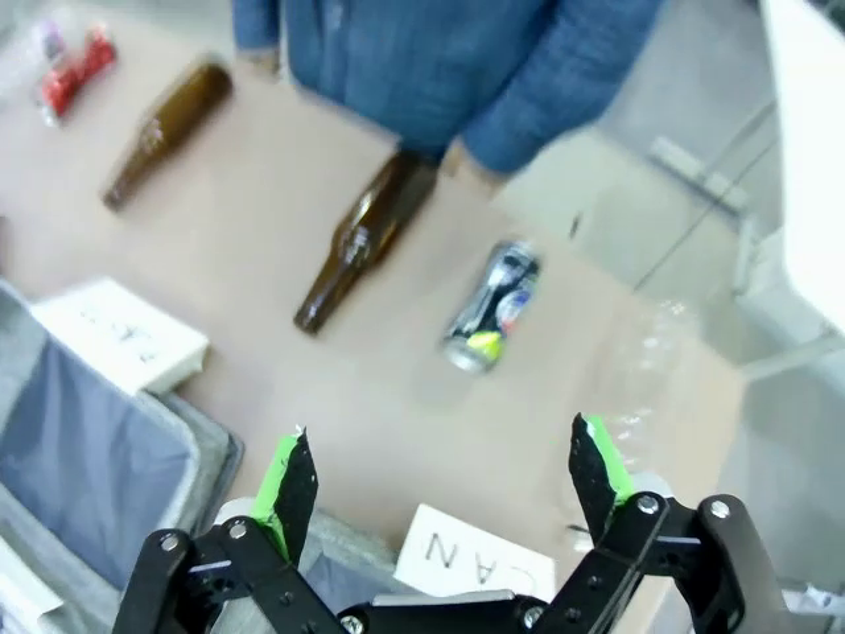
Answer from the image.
### open gripper how much for the dark can at pixel [491, 308]? Measure in centimeters.
Roughly 4.5 cm

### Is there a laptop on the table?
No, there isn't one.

### Distance of the dark can at pixel [491, 308] from the lens? Measure in centimeters.
Roughly 41.3 cm

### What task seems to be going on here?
A robot or hand-held gripper seems to be sorting drink containers into labeled fabric bins.

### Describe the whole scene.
A two-jawed black gripper with green strips on its tips is held over a tan table with brown bottles, a can and some clear plastic lying on it. Gray fabric bins and white cards with handwriting sit along the near side. A person in a blue shirt stands at the far edge of the table.

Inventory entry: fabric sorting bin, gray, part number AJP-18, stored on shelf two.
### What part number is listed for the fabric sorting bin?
The part number listed is AJP-18.

